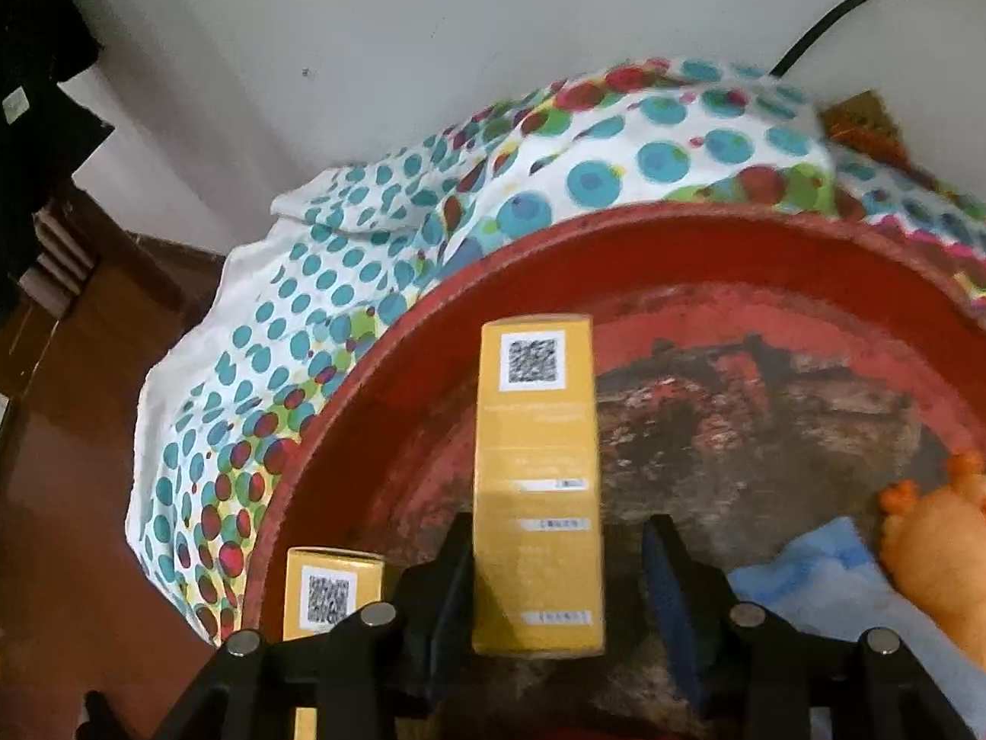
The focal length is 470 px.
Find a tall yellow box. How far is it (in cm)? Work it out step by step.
Pixel: (537, 539)
Endpoints: (474, 485), (598, 485)
Size in pixels = 598 - 474 = 124 px
True size ≈ 2.9 cm
Distance from the camera = focal length × true size / size in pixels = 470 × 2.9 / 124 = 11.0 cm
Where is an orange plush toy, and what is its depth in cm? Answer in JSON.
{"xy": [952, 549], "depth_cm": 9.7}
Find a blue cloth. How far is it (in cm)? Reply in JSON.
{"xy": [825, 580], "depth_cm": 11.3}
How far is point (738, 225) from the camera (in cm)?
15.8
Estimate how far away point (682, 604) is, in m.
0.081
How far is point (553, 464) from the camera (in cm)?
11.0
